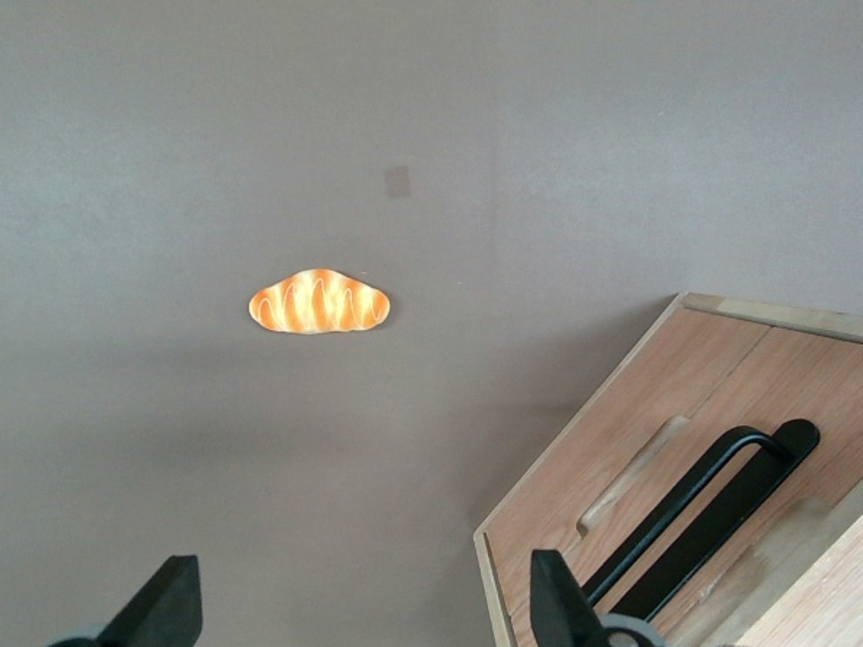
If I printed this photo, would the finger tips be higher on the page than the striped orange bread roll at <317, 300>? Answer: no
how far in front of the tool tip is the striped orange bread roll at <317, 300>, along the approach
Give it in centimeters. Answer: approx. 39.4 cm
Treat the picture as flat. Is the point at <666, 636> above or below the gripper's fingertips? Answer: below
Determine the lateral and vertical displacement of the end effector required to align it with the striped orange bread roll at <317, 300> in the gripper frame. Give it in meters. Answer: left: 0.069 m, up: 0.041 m
